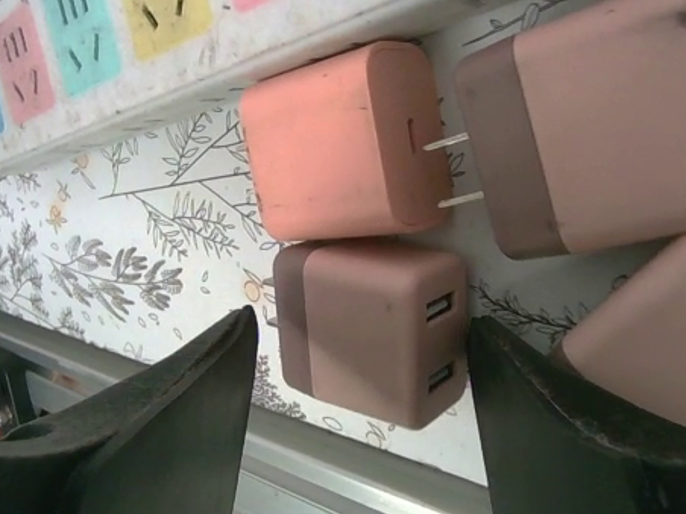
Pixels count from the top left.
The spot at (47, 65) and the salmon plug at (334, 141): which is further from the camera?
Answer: The spot at (47, 65).
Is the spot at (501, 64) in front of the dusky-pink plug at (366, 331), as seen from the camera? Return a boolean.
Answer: True
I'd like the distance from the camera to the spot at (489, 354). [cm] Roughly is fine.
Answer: About 12 centimetres.
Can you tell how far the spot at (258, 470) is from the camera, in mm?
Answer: About 232 millimetres.
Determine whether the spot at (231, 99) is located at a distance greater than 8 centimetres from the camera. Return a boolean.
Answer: True
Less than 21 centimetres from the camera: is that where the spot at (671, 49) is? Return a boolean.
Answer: True
